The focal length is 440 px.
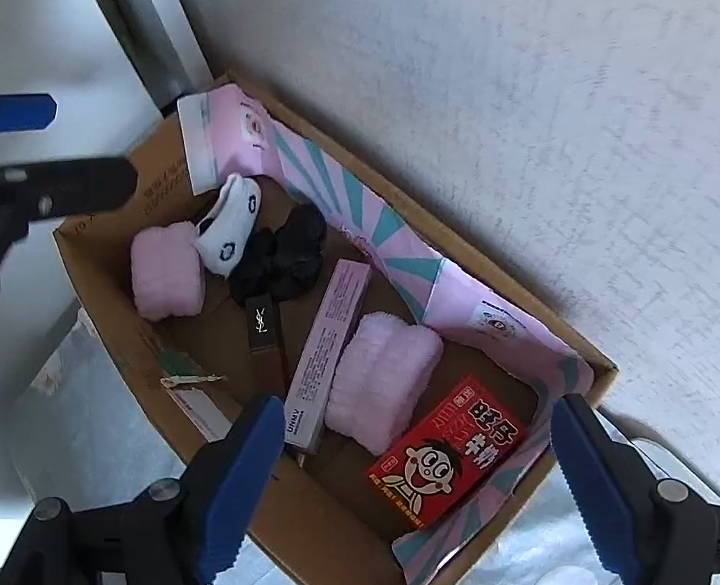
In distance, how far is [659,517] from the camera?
0.057m

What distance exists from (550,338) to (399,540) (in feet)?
0.467

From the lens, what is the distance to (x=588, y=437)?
0.083 m

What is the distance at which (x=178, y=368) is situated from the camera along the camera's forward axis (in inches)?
10.15

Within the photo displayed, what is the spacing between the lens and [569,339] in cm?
18.3

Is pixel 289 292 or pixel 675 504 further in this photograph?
pixel 289 292

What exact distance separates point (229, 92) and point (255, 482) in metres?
0.261

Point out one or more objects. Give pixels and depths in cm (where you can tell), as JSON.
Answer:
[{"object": "white sock", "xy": [229, 227]}, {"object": "long pink box", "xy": [329, 353], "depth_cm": 26.9}, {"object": "red milk carton", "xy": [448, 457], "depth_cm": 22.1}, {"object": "black lipstick box", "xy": [261, 324], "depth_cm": 28.6}, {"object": "black scrunchie", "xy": [286, 256], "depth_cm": 28.7}, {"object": "open cardboard box", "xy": [315, 536], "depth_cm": 19.2}]

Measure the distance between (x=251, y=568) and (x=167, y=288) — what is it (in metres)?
0.192

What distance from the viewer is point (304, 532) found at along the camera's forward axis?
0.189 meters

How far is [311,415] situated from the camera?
25.6 cm

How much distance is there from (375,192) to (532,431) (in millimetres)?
153

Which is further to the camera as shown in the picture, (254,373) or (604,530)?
(254,373)

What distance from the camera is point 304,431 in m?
0.253

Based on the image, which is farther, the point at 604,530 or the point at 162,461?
the point at 162,461

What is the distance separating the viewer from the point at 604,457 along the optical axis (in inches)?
2.96

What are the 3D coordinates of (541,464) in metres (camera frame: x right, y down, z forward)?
(0.073, 0.072, 0.162)

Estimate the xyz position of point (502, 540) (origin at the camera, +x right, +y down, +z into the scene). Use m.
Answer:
(0.083, 0.153, 0.230)
